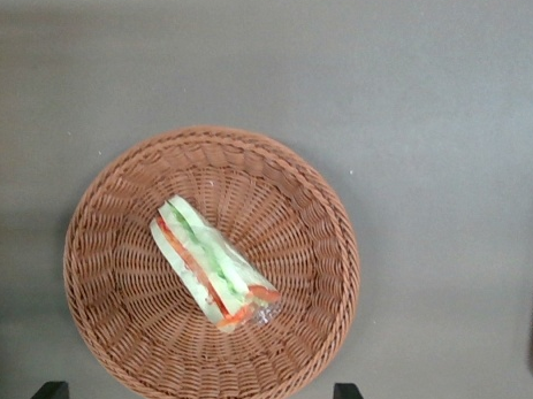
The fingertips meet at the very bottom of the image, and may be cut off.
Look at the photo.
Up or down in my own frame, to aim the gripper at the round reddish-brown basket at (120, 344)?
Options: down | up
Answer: down
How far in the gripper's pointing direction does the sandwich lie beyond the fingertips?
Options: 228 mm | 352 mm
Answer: 228 mm
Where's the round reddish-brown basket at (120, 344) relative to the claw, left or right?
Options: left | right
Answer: left
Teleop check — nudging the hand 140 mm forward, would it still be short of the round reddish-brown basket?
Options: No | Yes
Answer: Yes
